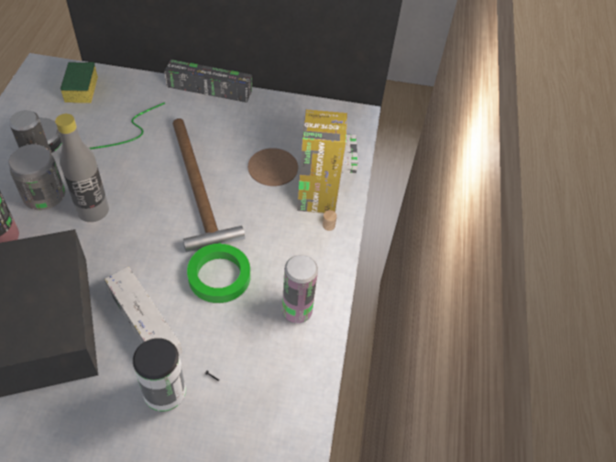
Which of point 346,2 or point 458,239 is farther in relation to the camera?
point 346,2

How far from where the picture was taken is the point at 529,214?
221.4 centimetres

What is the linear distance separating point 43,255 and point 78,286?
0.292 feet

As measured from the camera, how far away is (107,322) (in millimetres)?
1091

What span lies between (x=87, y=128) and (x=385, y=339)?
80.7 centimetres

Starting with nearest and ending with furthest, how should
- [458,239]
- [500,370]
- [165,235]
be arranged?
[500,370] < [458,239] < [165,235]

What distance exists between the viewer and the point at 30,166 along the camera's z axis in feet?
3.782

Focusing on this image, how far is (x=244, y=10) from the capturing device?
159.7 centimetres

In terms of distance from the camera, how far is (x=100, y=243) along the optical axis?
46.77 inches

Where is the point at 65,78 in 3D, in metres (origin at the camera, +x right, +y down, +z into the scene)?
(-0.521, -0.328, 1.394)

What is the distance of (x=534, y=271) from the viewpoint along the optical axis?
2.071 meters

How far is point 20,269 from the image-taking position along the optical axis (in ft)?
3.394

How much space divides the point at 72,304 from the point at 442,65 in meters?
0.827

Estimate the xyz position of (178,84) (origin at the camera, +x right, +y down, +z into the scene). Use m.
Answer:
(-0.287, -0.323, 1.441)

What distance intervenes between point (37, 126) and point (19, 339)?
0.423 meters

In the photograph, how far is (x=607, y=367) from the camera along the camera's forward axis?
188.4cm

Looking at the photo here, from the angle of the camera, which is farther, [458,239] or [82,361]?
[82,361]
